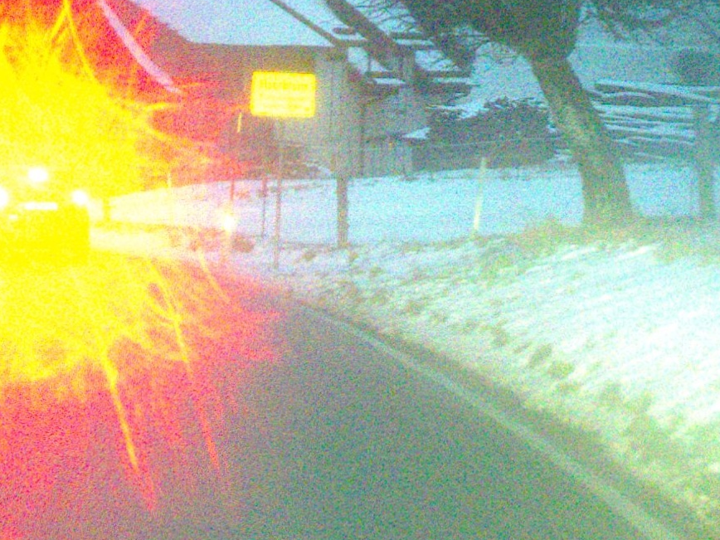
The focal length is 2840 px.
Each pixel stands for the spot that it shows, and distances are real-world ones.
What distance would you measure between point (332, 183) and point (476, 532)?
94.5ft

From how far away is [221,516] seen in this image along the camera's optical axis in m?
12.9

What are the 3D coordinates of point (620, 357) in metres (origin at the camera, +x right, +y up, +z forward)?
(1.73, -0.58, 18.81)

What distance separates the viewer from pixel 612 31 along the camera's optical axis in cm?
2857

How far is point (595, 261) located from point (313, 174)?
13099 mm

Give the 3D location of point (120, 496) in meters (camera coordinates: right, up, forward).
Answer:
(-1.13, -1.06, 13.51)

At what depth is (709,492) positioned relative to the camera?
1288 centimetres

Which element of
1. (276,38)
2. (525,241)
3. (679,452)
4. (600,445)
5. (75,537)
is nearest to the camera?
(75,537)

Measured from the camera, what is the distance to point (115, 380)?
68.3ft

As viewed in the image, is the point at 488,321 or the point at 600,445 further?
the point at 488,321

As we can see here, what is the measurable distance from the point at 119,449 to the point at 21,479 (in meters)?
1.64

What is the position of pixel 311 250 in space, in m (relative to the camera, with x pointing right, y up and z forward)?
(-0.70, 0.27, 40.77)

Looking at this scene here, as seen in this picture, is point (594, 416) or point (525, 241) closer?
point (594, 416)

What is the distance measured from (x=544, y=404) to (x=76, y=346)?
756cm

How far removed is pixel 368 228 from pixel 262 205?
186 centimetres

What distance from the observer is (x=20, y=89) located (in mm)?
77158

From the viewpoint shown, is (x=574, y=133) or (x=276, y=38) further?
(x=276, y=38)

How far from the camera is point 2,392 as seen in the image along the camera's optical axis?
20429mm

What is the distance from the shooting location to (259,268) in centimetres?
4088

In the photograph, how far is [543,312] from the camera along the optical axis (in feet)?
77.4

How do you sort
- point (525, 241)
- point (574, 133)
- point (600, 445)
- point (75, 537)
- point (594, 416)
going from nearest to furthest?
point (75, 537) < point (600, 445) < point (594, 416) < point (574, 133) < point (525, 241)

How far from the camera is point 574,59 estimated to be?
96.0ft

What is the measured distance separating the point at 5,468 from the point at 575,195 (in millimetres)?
15517
